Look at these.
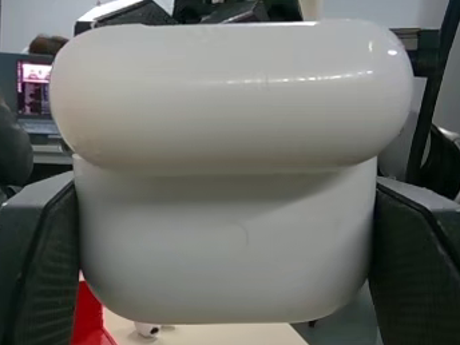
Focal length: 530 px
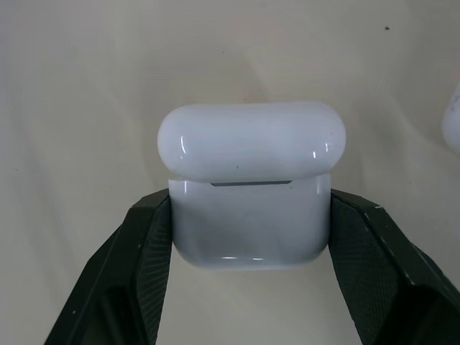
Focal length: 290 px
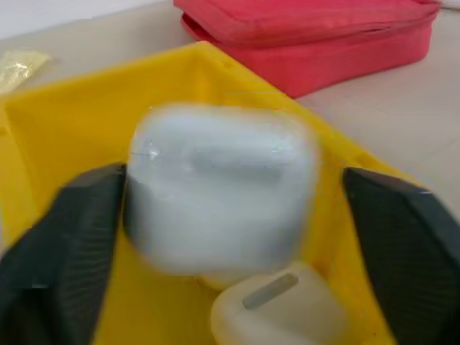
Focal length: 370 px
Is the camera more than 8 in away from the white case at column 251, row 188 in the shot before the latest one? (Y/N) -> N
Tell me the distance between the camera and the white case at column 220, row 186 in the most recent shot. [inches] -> 3.5 in
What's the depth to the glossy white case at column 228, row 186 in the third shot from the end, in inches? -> 3.3 in
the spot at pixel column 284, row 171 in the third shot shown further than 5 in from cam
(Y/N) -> N
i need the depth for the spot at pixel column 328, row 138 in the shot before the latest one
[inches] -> 2.9 in
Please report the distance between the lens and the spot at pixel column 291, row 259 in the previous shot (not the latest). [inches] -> 3.3 in
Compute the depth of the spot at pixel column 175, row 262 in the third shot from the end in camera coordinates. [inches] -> 3.4 in
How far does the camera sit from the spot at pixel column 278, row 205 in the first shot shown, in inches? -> 3.4 in
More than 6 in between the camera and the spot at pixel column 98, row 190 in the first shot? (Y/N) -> N
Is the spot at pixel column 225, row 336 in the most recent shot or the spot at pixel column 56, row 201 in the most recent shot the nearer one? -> the spot at pixel column 56, row 201 in the most recent shot
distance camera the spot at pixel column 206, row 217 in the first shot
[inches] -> 3.4 in
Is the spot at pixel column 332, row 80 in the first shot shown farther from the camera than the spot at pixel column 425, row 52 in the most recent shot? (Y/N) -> N
